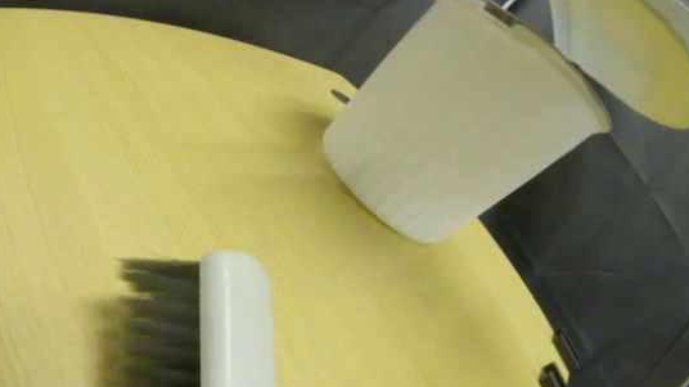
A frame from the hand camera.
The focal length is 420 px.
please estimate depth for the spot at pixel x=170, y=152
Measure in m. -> 0.303 metres.
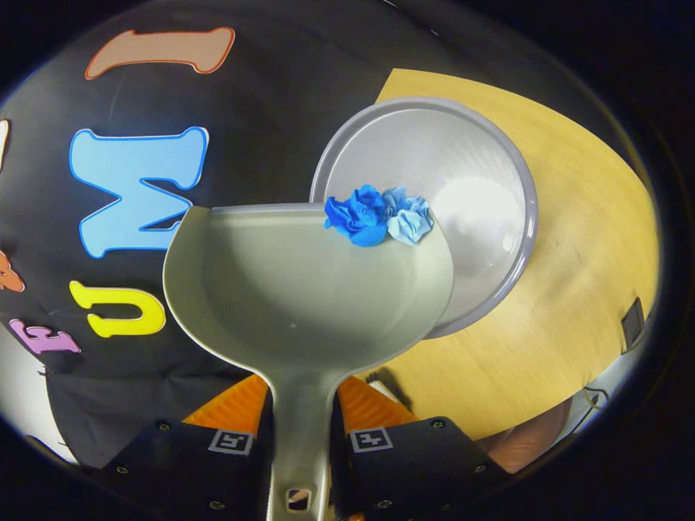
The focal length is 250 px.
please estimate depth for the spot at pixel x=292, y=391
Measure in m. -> 0.100 metres.
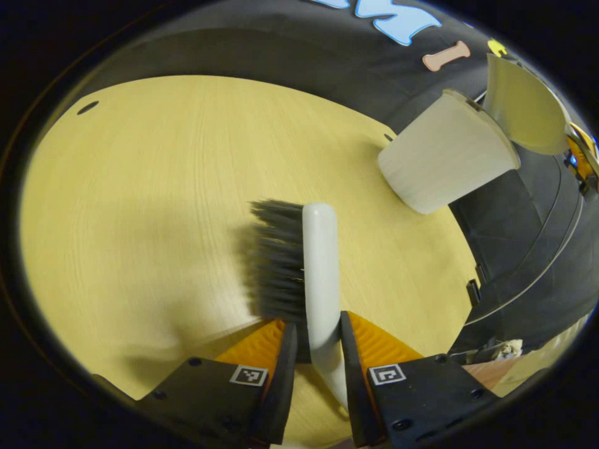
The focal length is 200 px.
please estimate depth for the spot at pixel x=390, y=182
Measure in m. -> 0.392 metres.
